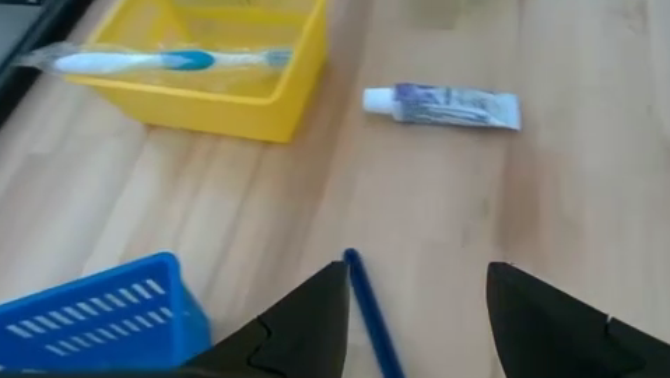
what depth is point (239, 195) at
302 millimeters
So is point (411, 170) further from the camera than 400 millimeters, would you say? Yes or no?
no
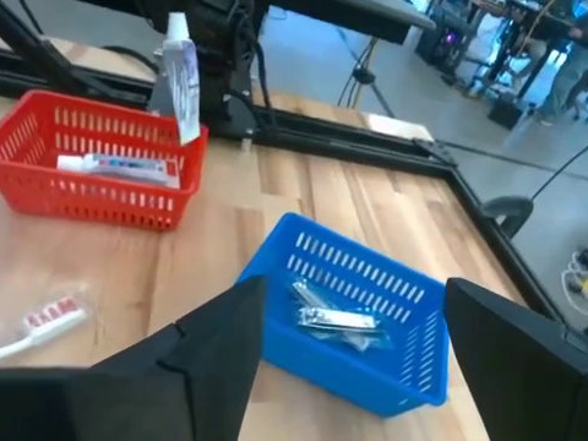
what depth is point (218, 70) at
457 millimeters
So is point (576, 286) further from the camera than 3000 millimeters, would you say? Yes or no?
no
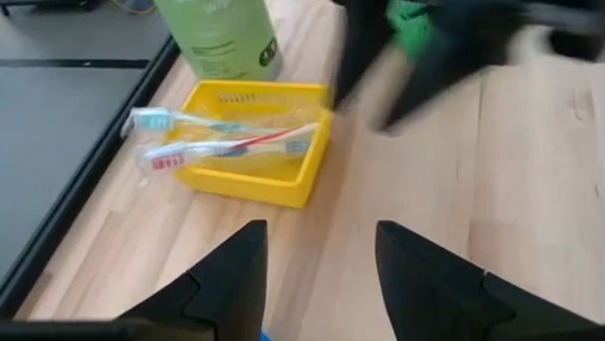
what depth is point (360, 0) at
239 millimeters
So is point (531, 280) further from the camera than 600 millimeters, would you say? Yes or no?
no
